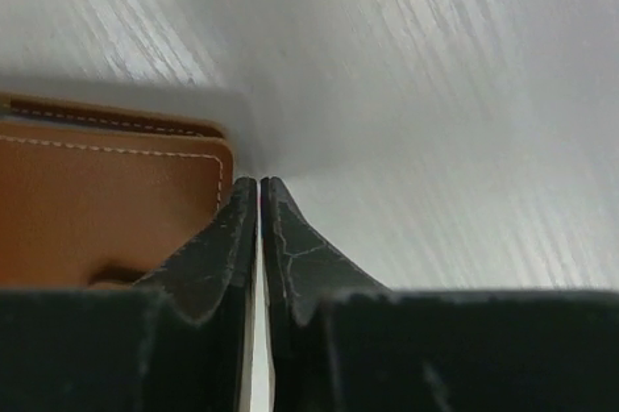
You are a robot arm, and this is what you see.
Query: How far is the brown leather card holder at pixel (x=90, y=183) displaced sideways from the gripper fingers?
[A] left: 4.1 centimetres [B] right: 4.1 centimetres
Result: A
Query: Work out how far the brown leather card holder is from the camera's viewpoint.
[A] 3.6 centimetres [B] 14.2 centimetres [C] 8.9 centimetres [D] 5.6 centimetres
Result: B
